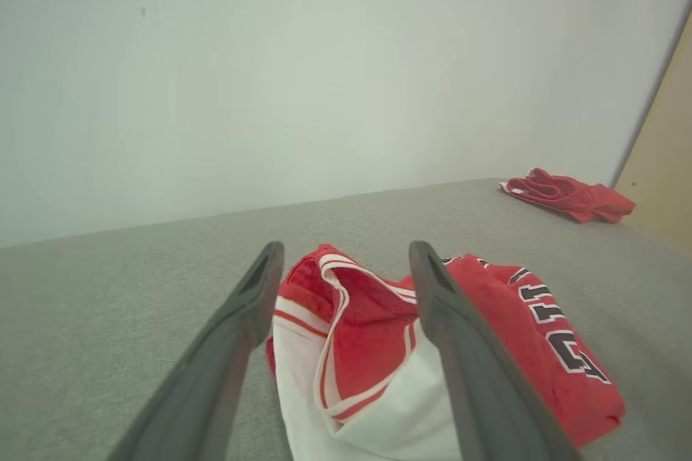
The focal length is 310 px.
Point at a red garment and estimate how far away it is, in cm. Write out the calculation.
Location: (584, 200)
Edges: (563, 212), (572, 177)
Apparent size = sqrt((572 - 563)**2 + (212 - 177)**2) = 36 px
Real size ~ 5.5 cm
Depth = focal length * real size / apparent size = 310 * 5.5 / 36 = 47.4 cm
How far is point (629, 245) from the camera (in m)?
0.407
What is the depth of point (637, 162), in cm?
107.3
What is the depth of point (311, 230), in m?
0.369
